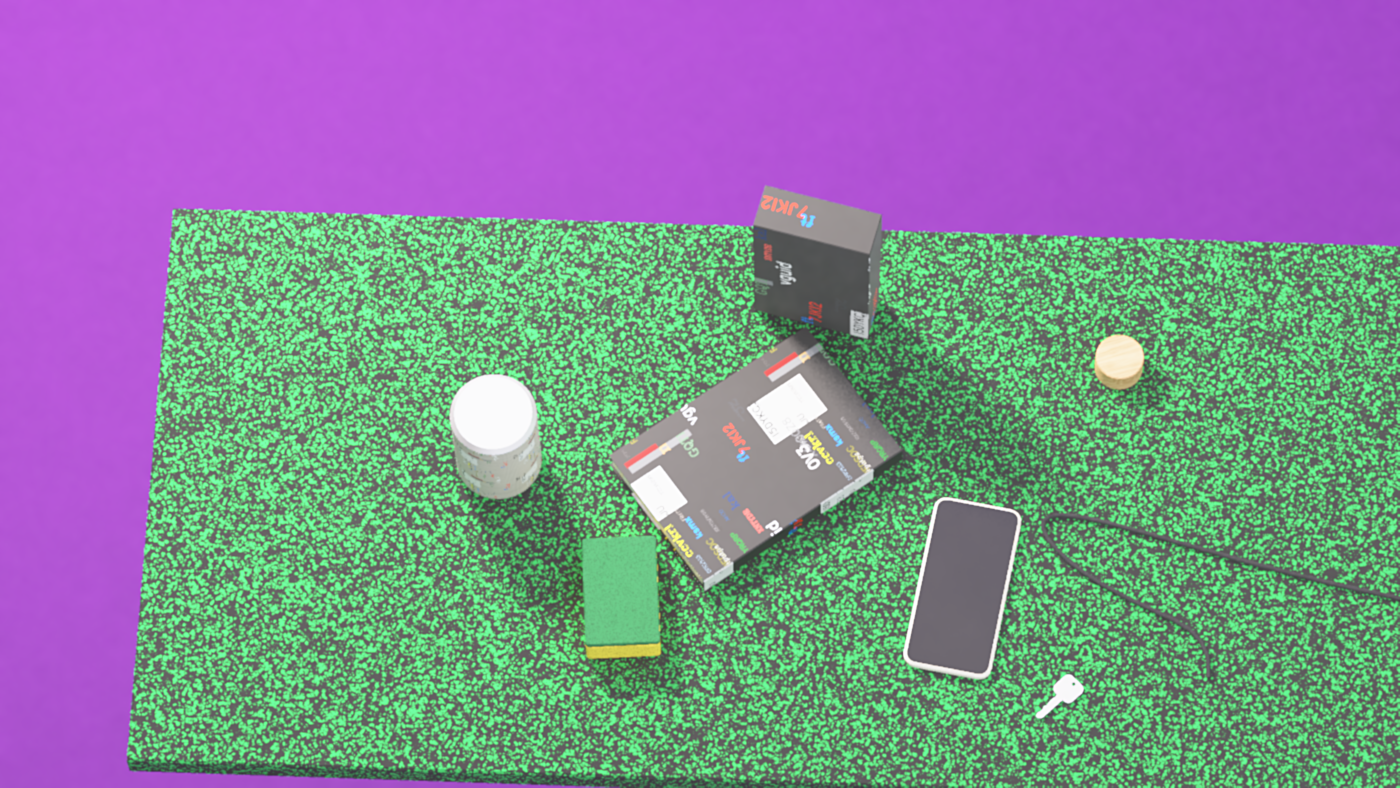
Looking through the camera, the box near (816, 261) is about 15.9 feet away.
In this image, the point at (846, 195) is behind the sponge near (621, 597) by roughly 3.1 feet.
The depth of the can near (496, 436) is 15.8 feet.
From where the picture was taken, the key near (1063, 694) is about 15.9 feet away.
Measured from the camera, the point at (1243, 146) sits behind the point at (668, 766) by 3.3 feet.
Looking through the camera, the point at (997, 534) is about 16.0 feet away.
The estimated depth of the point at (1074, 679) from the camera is 15.9 feet.
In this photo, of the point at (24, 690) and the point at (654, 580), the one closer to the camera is the point at (654, 580).
